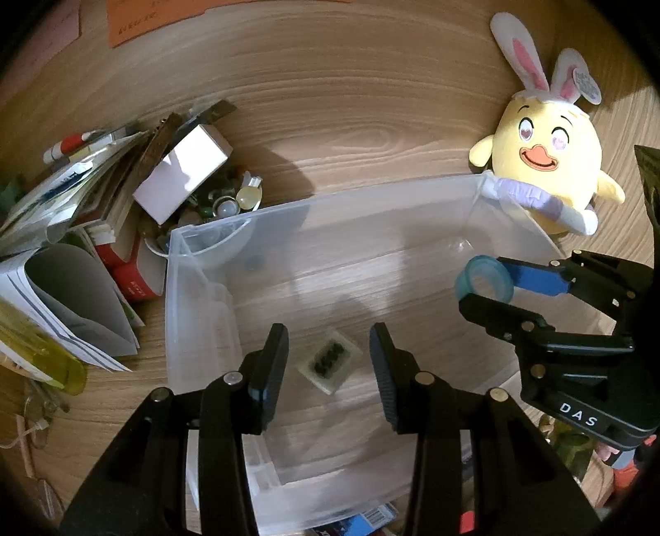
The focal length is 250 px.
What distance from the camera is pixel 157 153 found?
0.122 metres

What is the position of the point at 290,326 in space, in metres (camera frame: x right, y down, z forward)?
(-0.029, 0.044, 0.183)

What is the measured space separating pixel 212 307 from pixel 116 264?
8.5 centimetres

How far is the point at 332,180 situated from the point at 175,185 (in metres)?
0.174

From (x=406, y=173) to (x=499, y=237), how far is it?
0.483 ft

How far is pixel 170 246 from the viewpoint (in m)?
0.126

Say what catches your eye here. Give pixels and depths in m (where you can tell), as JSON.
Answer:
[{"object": "clear plastic bin", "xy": [198, 313]}, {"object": "yellow bunny-eared plush", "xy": [545, 165]}, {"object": "white mahjong tile", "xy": [330, 361], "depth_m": 0.146}, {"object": "white box", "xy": [182, 182], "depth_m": 0.146}]

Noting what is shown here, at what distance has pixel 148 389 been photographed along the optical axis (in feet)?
0.468

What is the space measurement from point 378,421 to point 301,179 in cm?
23.7

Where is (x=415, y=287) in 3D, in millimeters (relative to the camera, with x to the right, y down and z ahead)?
(72, 18, 205)

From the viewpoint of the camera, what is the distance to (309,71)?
0.570 feet

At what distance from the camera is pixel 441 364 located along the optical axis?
16.3cm

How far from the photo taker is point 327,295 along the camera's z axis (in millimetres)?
200

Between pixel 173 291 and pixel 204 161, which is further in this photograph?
pixel 204 161

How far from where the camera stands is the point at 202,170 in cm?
14.8

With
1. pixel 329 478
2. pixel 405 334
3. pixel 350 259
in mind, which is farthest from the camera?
pixel 350 259

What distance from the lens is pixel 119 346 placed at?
0.137m

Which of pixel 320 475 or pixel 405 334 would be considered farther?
pixel 405 334
